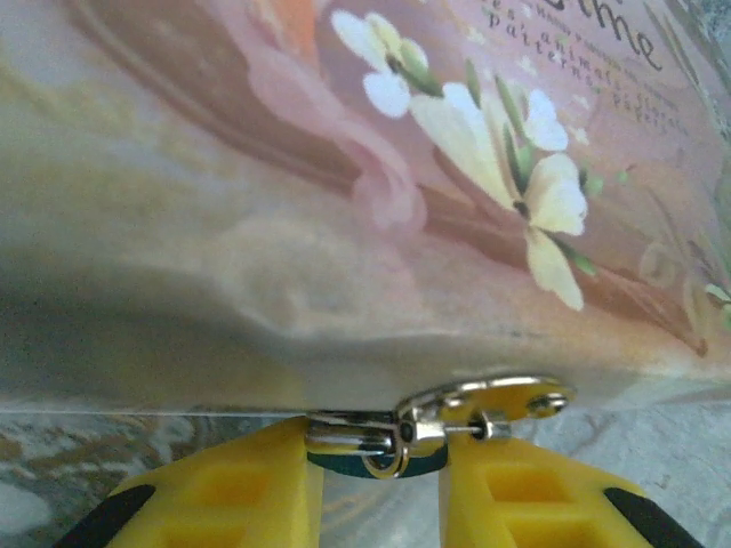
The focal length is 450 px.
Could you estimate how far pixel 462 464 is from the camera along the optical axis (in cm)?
7.0

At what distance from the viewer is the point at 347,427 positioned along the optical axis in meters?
0.07

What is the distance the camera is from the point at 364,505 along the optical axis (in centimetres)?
11.5

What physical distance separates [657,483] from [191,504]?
205 millimetres

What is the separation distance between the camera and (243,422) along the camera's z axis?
10.5 centimetres

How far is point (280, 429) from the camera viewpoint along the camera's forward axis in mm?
83

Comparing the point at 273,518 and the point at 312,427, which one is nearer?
the point at 273,518

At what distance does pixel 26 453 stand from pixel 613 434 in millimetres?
197

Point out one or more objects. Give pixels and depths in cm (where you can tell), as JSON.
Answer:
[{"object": "pink picture-covered box", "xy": [343, 171]}, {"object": "padlock", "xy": [377, 465], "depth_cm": 7.6}, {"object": "silver hasp", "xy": [486, 402]}]

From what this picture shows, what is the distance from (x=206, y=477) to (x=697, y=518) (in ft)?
0.75

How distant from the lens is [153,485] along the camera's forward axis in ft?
0.21

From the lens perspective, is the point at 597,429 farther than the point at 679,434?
No

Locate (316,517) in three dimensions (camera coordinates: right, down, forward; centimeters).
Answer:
(-1.0, 4.7, 8.6)

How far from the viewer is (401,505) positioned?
0.394 ft

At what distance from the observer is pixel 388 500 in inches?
4.67

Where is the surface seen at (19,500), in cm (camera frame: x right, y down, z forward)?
(-6.3, 4.0, 7.9)

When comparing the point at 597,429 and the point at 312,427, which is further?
the point at 597,429

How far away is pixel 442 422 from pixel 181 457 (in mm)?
61
